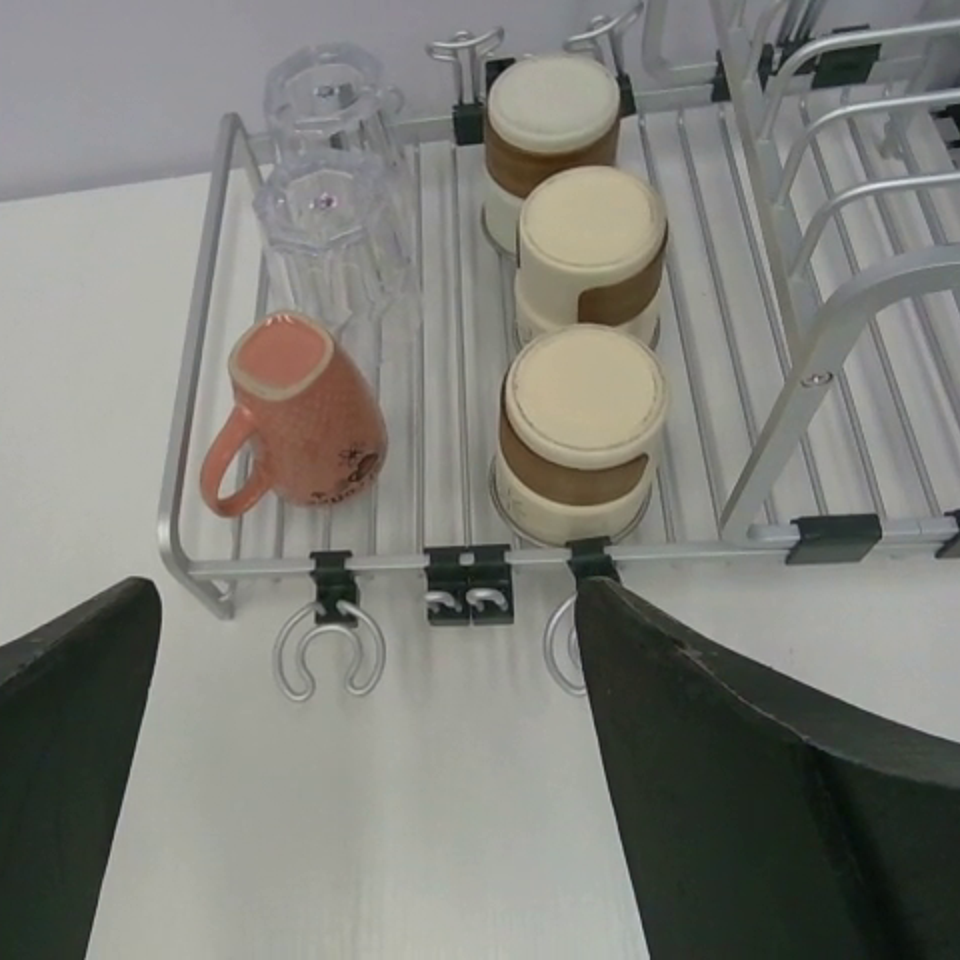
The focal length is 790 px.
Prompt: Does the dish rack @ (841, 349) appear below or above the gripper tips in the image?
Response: above

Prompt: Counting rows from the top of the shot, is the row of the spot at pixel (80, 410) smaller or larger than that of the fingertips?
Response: smaller

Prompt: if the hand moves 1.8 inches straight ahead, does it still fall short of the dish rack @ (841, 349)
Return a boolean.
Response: true

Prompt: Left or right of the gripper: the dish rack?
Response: right

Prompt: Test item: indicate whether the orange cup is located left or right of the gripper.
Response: left

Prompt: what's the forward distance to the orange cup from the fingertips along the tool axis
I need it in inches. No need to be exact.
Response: 6 inches

